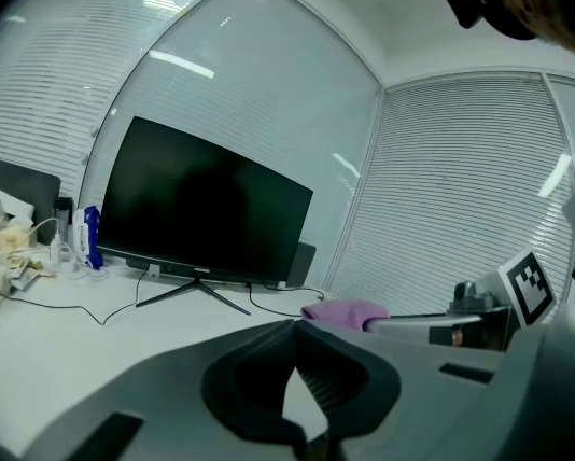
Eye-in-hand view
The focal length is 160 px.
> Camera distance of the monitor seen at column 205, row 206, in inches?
17 inches.
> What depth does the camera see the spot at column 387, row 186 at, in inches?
35 inches.
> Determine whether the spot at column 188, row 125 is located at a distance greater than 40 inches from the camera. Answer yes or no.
No.
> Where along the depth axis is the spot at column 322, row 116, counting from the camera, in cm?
78 centimeters.
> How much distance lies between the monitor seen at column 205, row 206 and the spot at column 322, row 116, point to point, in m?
0.76 meters.
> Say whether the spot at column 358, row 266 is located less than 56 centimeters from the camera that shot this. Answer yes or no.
No.
